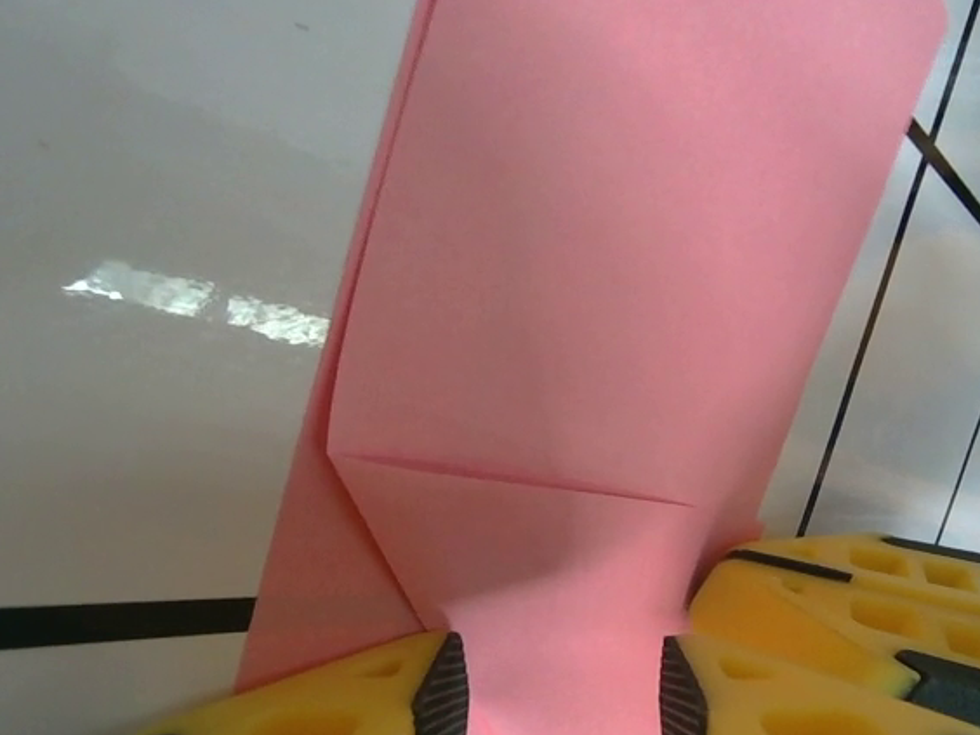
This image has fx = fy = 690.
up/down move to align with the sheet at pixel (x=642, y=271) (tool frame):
up: 4.7 centimetres
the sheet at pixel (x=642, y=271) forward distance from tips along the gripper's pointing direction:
2.9 centimetres
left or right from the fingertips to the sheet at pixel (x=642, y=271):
right
